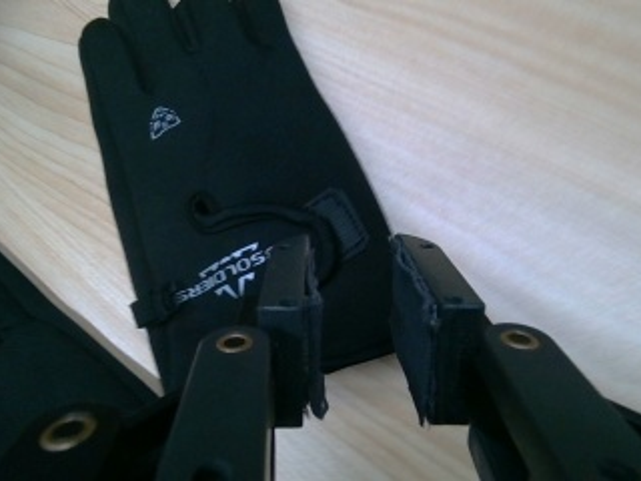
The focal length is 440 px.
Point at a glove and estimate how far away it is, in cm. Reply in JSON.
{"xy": [233, 169], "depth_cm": 17.1}
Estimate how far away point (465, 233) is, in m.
0.16
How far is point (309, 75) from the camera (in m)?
0.19
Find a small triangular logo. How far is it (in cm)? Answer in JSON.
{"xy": [165, 117], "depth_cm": 18.2}
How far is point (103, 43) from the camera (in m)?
0.20
